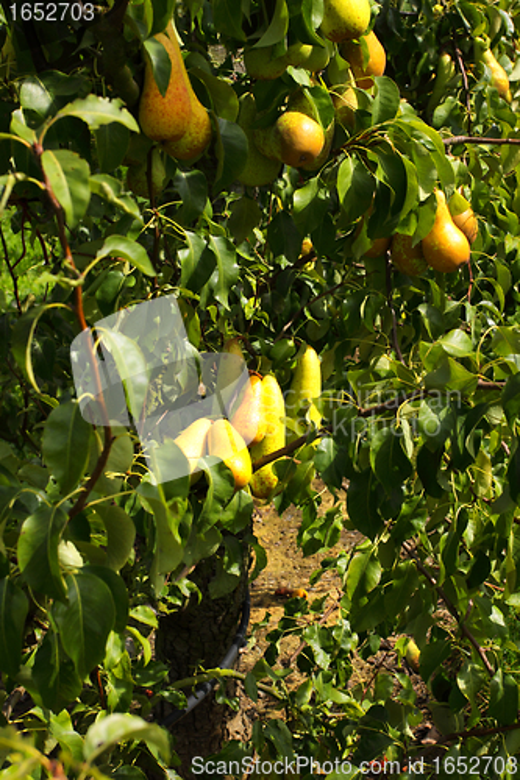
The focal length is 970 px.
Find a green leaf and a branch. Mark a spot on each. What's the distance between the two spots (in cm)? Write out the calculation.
Green leaf: pixel (85, 620), depth ≈ 66.4 cm
Branch: pixel (450, 607), depth ≈ 105.2 cm
Difference across the image ≈ 33.5 cm
Depth difference = 105.2 - 66.4 = 38.8 cm
Total distance = √(difference across the image² + depth difference²) = √(33.5² + 38.8²) = 51.3 cm
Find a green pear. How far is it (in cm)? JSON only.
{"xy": [270, 437], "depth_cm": 102.3}
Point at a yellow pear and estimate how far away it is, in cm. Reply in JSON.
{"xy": [194, 125], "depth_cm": 85.1}
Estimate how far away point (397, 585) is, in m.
0.970
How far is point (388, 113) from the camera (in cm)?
88.7
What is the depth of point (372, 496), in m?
0.873
